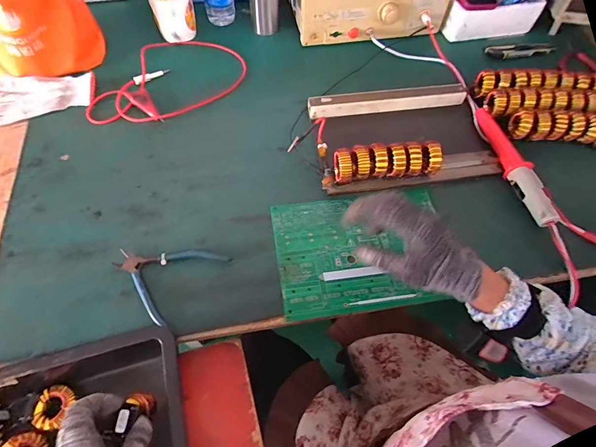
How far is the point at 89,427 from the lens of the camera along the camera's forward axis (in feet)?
1.011

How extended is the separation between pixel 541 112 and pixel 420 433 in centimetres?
58.1

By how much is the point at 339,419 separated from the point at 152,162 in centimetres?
51.6

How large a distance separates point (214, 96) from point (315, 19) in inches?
10.54

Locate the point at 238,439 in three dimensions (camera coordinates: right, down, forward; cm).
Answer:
(-7.1, 25.8, 41.9)

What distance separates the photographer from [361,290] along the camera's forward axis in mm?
480

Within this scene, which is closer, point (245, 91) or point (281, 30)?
point (245, 91)

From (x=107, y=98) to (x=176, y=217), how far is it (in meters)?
0.310

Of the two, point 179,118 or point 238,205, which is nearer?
point 238,205

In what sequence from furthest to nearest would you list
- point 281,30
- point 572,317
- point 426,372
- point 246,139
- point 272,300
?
point 281,30, point 246,139, point 426,372, point 272,300, point 572,317

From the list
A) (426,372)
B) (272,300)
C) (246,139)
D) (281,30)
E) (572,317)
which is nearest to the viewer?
(572,317)

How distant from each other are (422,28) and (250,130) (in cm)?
45.1

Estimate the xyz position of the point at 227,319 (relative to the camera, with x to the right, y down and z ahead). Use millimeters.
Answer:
(-92, 125, 455)

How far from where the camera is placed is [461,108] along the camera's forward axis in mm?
656

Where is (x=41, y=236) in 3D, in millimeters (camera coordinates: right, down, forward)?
(-373, 19, 509)

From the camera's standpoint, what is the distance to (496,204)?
1.702 ft

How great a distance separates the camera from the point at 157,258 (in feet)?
1.598

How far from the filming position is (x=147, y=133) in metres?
0.613

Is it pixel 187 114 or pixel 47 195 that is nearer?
pixel 47 195

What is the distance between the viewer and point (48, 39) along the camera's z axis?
62.1 centimetres

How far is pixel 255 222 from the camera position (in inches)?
21.18

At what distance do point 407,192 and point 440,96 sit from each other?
22.6cm

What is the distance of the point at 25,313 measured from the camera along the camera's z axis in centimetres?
45.9
